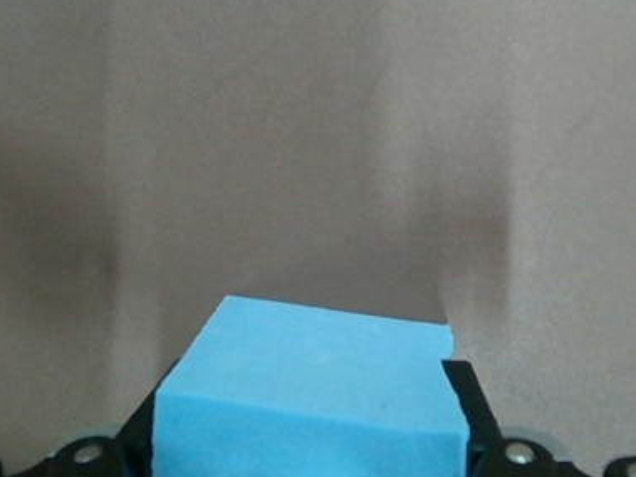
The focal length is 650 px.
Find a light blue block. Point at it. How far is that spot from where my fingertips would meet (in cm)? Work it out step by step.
Where the fingertips would meet: pixel (321, 419), depth: about 16.4 cm
Light blue block: pixel (311, 434), depth: about 11.4 cm
Ahead = object depth - fingertip depth = 11.4 - 16.4 = -5.0 cm
Right of the fingertips: about 0.1 cm
Down from the fingertips: about -1.7 cm
Total distance = sqrt(ahead^2 + right^2 + down^2) = sqrt((-5.0)^2 + 0.1^2 + (-1.7)^2) = 5.3 cm
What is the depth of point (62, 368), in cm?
17.6
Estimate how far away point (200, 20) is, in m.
0.168
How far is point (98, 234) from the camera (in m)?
0.172
